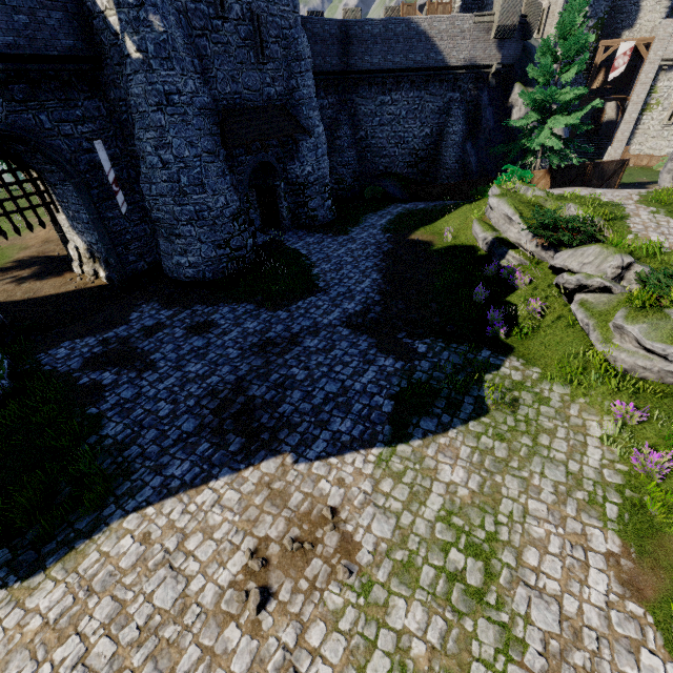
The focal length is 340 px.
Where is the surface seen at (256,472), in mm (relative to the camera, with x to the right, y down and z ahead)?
(-1798, 3043, 7520)

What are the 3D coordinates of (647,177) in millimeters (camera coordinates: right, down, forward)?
(27487, -14092, 29766)

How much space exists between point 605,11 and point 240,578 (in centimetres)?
5149

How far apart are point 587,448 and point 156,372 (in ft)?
39.5

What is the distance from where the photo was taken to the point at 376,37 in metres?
22.0

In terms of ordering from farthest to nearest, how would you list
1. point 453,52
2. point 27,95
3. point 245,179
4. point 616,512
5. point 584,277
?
point 453,52, point 245,179, point 27,95, point 584,277, point 616,512

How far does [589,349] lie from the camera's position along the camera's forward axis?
9570 millimetres

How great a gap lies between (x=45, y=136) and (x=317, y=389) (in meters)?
14.0

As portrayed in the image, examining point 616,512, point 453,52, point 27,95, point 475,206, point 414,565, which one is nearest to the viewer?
point 414,565

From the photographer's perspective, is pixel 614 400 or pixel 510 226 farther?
pixel 510 226

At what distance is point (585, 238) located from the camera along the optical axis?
11.8 metres

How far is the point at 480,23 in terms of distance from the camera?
21.6m

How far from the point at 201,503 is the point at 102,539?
6.23 ft

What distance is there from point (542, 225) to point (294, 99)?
14414 mm

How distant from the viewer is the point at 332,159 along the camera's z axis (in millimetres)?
25688

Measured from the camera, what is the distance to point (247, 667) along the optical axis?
498cm

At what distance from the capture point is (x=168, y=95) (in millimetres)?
12547

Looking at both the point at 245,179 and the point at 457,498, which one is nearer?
the point at 457,498

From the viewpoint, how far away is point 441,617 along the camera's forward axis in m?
5.36

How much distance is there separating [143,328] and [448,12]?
1175 inches

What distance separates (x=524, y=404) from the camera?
874 cm

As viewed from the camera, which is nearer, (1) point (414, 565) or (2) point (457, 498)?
(1) point (414, 565)

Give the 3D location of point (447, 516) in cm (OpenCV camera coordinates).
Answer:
(217, 353, 658)
